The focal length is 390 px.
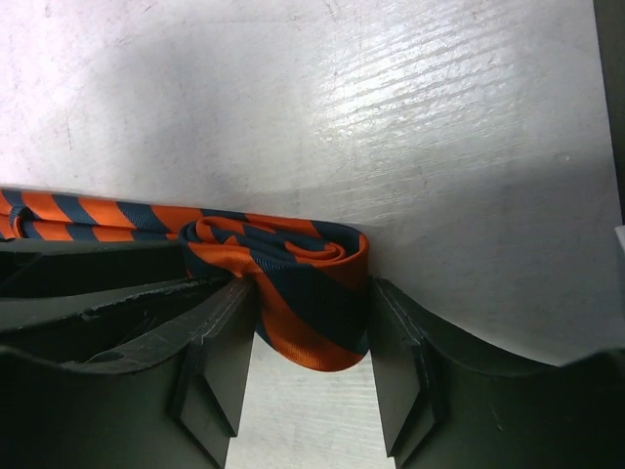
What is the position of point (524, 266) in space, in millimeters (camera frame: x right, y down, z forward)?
(69, 11, 122)

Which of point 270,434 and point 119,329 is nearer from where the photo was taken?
point 119,329

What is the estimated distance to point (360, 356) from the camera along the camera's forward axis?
0.469 feet

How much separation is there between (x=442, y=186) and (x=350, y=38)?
56 mm

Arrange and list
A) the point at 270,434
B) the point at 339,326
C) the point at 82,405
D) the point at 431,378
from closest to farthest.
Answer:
the point at 82,405, the point at 431,378, the point at 339,326, the point at 270,434

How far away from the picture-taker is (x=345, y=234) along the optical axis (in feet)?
0.478

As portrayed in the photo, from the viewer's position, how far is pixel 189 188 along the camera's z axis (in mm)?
182

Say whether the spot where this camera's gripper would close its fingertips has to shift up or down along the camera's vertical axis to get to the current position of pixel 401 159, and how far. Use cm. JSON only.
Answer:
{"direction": "up", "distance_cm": 4.3}

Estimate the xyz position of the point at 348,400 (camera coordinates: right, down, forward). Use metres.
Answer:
(0.018, 0.079, 0.181)

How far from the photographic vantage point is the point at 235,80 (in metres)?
0.149

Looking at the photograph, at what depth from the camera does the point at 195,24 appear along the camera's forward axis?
0.149 m

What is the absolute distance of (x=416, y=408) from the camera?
7.9cm

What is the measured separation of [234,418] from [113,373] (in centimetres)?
7.4

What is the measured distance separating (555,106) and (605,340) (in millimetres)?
74

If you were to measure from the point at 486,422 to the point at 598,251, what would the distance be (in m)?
0.086

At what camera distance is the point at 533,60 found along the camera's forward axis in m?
0.103

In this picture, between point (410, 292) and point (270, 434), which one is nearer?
point (410, 292)

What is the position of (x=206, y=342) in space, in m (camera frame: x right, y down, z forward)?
(-0.023, 0.024, 0.085)

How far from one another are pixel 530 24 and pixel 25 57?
0.240m

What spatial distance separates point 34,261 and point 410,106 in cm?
14.5

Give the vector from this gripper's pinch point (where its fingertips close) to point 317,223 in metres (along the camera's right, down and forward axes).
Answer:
(0.006, -0.023, 0.003)

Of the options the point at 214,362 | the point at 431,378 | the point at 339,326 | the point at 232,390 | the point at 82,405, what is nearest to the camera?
the point at 82,405

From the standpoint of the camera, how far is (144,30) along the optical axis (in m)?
0.162

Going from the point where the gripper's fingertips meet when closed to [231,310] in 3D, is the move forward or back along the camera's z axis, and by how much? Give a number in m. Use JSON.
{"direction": "back", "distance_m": 0.039}

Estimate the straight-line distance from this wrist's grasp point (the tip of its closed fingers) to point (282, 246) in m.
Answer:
0.016

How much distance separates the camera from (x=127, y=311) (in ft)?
0.420
